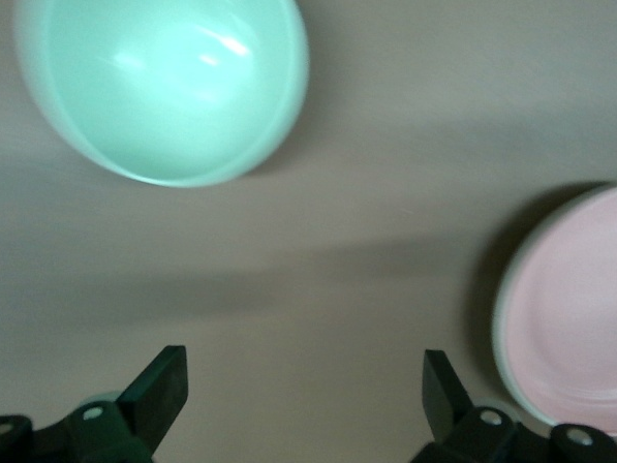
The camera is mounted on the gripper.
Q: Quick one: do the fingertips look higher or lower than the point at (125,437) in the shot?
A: Higher
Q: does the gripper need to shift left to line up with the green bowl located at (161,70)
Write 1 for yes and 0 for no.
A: 1
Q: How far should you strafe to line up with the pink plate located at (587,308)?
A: Right by 201 millimetres
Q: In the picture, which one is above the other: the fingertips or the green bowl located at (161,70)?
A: The green bowl located at (161,70)
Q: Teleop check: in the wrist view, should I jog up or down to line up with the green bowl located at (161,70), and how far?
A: Up by 145 millimetres
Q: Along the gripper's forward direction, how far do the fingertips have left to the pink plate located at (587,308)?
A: 130 millimetres
